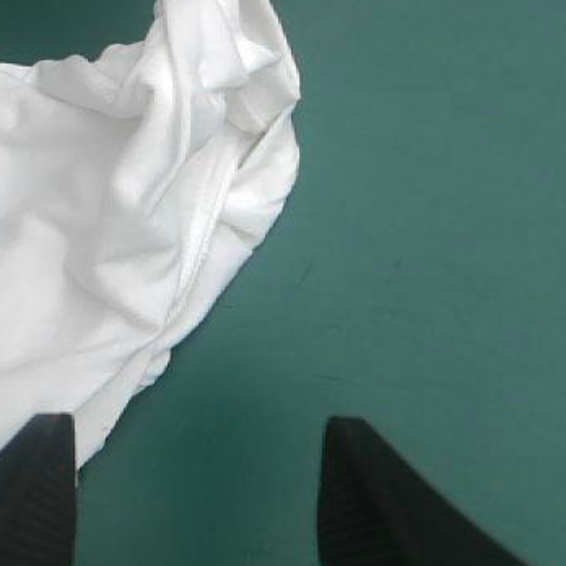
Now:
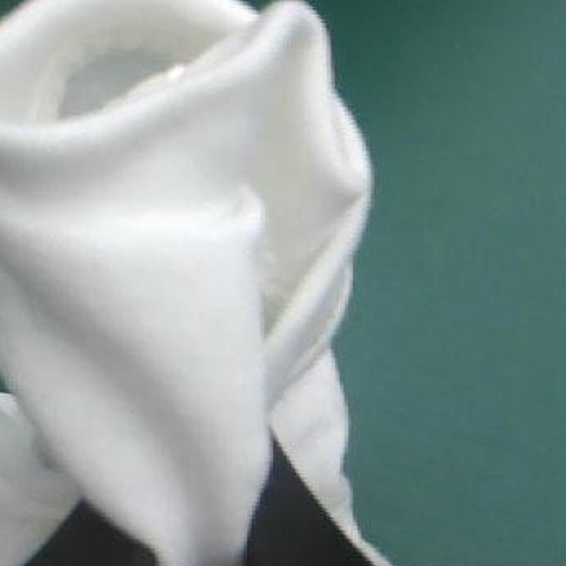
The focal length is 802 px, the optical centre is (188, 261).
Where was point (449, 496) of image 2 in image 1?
[359, 200]
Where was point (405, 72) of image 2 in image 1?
out of view
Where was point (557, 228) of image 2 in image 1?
out of view
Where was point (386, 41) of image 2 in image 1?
out of view
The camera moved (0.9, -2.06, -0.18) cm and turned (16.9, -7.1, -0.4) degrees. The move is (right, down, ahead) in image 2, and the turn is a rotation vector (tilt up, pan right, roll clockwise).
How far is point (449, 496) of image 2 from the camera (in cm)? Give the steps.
Same point in image 1: (359, 200)
Lens distortion: small
With the camera's turn undone = (359, 200) rotated by (-16.9, 7.1, 0.4) degrees = (472, 444)
Disparity in y = 444 - 496 = -52 px
Pixels from centre = 444 - 261 = 183 px
Depth = (focal length * move down - pixels from centre * move ahead) / disparity = (802 * (-2.06) - 183 * (-0.18)) / (-52) = (-1652.12 - (-32.94)) / (-52) = -1619.18 / (-52) = 31.1 cm
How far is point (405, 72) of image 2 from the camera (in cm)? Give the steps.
Same point in image 1: out of view, so can't triangulate
Estimated depth: about 41.4 cm
